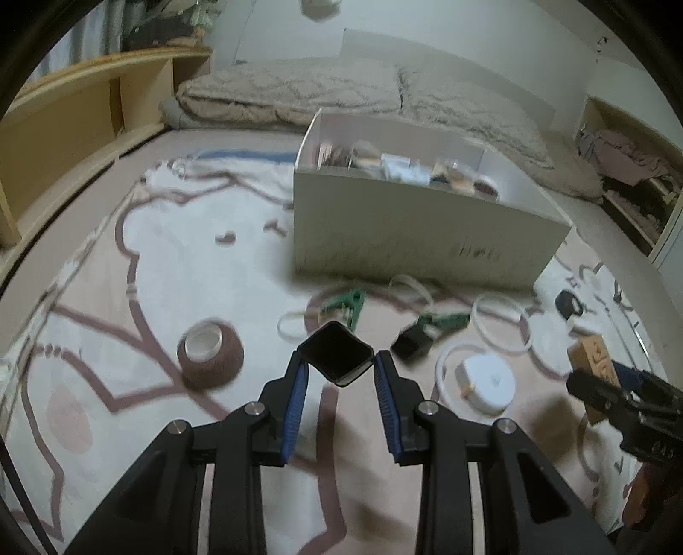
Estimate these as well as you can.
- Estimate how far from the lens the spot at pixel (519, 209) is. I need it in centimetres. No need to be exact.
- 19 centimetres.
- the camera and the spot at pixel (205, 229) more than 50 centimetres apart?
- No.
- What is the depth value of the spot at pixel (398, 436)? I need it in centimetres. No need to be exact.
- 7 centimetres, roughly.
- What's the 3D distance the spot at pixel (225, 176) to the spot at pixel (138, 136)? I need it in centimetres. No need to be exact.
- I'd say 55 centimetres.
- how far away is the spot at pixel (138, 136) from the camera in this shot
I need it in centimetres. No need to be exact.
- Around 52 centimetres.
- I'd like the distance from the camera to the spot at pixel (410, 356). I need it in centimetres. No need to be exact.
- The camera is 19 centimetres from the spot at pixel (410, 356).
